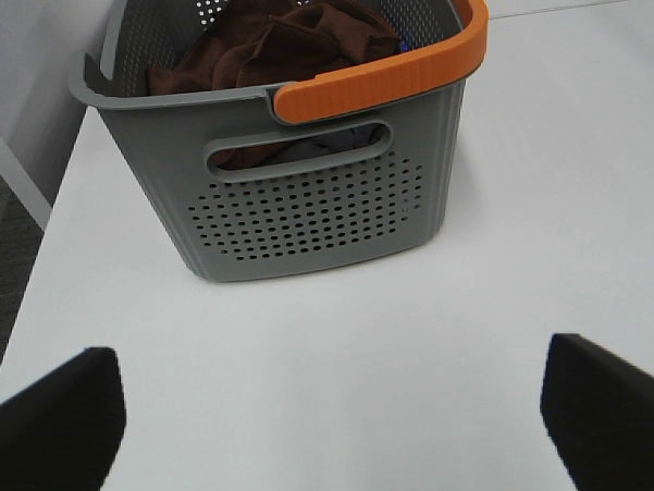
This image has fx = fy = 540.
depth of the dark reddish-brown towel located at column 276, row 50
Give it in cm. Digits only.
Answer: 47.8
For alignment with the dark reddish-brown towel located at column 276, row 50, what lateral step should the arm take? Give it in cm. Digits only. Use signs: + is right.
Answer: -4.0
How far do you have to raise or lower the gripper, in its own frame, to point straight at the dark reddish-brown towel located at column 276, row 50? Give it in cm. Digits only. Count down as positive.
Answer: -5.8
